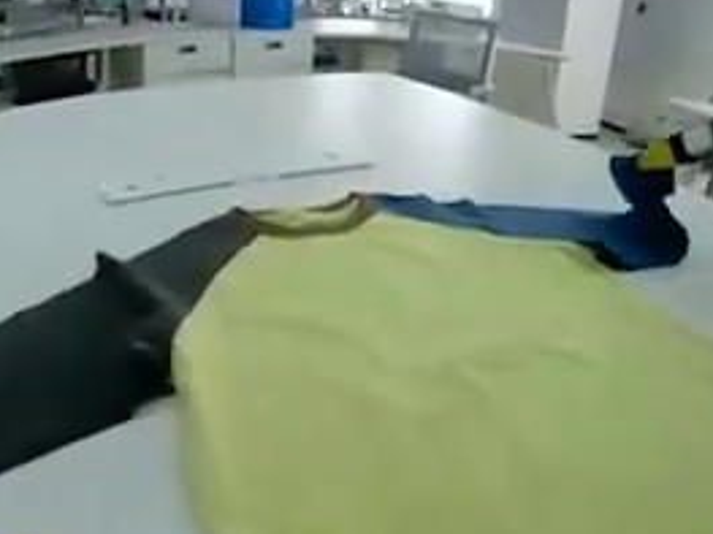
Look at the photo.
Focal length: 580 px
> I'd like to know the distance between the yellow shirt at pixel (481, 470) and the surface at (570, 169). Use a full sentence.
The yellow shirt at pixel (481, 470) and the surface at (570, 169) are 58.4 centimetres apart.
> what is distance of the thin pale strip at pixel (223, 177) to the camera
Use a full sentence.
The thin pale strip at pixel (223, 177) sits 57.7 centimetres from the camera.
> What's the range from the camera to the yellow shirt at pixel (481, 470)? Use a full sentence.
The distance between the camera and the yellow shirt at pixel (481, 470) comes out to 24.5 centimetres.
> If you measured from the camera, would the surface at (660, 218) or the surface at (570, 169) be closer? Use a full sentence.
Between the surface at (570, 169) and the surface at (660, 218), the nearer to the camera turns out to be the surface at (660, 218).
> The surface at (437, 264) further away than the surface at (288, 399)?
Yep.
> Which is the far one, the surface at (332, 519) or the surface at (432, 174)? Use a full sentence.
Looking at the surface at (332, 519) and the surface at (432, 174), the one further back is the surface at (432, 174).
